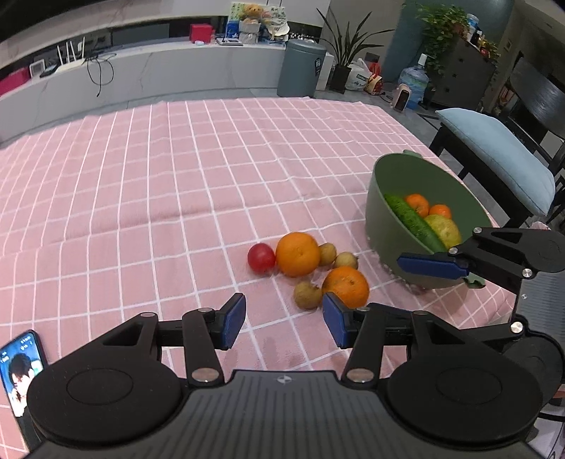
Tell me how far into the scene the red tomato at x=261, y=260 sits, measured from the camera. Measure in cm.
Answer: 24.6 centimetres or so.
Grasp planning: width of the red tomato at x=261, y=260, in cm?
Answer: Around 2.6 centimetres across.
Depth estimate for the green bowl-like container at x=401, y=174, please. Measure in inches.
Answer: 13.3 inches or so.
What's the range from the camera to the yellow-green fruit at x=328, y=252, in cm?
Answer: The yellow-green fruit at x=328, y=252 sits about 26.6 centimetres away.
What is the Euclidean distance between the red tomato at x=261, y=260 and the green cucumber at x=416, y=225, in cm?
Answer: Just about 17.3 centimetres.
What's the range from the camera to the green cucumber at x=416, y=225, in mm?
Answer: 266 millimetres, roughly.
